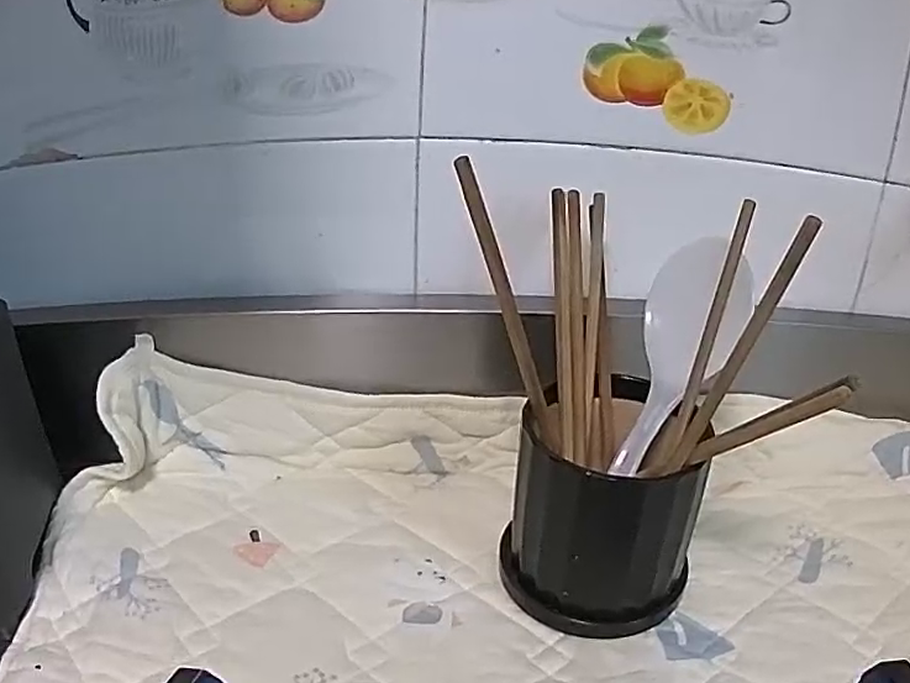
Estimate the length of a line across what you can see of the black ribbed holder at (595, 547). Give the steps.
True size ≈ 9.7 cm
Edge pixels: (512, 512), (688, 545)
Apparent size = √((688 − 512)² + (545 − 512)²) = 179 px
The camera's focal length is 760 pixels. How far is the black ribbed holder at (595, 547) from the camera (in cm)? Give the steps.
Distance = focal length × true size ÷ apparent size = 760 × 9.7 ÷ 179 = 41.2 cm
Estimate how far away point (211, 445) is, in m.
0.500
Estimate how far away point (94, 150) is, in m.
0.411
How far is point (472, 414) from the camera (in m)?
0.526
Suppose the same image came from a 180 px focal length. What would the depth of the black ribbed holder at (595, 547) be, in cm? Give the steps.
Distance = focal length × true size ÷ apparent size = 180 × 9.7 ÷ 179 = 9.8 cm
